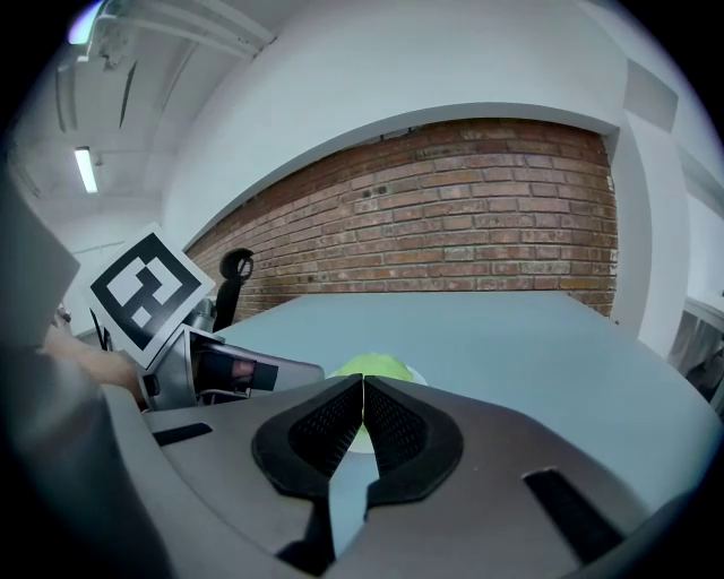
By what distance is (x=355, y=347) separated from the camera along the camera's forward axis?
354 millimetres

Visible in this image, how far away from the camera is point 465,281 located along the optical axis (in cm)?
59.6

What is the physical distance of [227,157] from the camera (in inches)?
32.23

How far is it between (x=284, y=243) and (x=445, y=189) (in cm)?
86.2

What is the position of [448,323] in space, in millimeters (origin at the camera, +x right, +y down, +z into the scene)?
(209, 86, 392)

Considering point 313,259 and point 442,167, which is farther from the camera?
point 313,259

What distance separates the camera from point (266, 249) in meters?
1.010

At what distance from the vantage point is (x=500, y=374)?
0.203m

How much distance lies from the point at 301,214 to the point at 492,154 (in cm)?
89.6

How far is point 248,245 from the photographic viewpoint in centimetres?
109.0

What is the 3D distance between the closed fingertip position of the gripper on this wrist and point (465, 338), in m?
0.308

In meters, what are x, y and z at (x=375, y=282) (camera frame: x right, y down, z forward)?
(0.050, -0.031, 0.752)

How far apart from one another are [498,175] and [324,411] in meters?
0.787

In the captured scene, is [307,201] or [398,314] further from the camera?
[307,201]

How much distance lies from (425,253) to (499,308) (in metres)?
0.328

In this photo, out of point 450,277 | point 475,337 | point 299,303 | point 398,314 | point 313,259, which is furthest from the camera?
point 313,259

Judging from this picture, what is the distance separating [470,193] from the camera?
51.6 cm

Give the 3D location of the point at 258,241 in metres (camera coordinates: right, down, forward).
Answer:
(-0.712, -0.324, 1.028)

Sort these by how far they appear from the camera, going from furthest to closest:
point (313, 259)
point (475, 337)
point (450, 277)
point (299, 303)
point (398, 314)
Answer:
1. point (313, 259)
2. point (299, 303)
3. point (450, 277)
4. point (398, 314)
5. point (475, 337)

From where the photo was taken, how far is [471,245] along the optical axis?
56.0 cm

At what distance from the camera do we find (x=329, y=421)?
0.235 feet

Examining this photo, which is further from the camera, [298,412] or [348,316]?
[348,316]

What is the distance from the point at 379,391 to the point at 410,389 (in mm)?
17

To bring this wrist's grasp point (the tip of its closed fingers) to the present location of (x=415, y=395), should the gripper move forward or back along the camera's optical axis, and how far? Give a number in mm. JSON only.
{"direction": "back", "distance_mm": 29}

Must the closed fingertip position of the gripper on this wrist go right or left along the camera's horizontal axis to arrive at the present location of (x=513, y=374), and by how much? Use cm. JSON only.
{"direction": "right", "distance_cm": 23.4}

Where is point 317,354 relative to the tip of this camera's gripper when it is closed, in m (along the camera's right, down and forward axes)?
(-0.091, 0.085, 0.236)

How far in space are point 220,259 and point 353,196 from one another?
147.0 cm
